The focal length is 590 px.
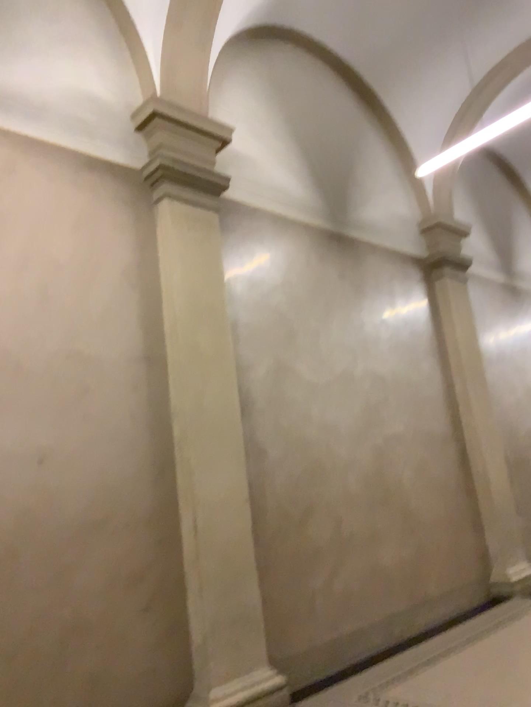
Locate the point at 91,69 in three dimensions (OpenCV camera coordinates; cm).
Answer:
(-145, -232, 492)

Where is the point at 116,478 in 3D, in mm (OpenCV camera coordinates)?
(-1019, 909, 4047)

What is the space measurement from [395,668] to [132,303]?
3488 mm

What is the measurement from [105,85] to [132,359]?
2.42 m

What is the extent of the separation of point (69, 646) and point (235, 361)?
231 cm

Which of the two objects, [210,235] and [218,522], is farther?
[210,235]

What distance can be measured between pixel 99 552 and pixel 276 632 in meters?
1.71

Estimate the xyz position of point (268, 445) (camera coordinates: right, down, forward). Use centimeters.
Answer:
(3, 84, 499)

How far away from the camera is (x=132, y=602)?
12.8ft

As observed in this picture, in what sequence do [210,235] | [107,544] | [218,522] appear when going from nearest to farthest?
[107,544] < [218,522] < [210,235]

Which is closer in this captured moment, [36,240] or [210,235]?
[36,240]

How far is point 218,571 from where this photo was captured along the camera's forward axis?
4207 mm

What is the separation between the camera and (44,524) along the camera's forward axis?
143 inches

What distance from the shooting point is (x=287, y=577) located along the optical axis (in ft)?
15.9

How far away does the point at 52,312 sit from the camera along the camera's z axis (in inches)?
158

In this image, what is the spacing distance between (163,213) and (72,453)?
2.07 meters

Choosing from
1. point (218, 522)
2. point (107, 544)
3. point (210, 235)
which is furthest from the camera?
point (210, 235)

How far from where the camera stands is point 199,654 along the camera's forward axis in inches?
158

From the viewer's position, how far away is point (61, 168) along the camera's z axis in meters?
4.35

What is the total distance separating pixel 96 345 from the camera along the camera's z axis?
4.20m

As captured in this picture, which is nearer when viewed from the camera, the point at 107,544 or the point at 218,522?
the point at 107,544

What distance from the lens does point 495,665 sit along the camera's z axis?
4238 millimetres

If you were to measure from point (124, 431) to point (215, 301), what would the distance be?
1.30m
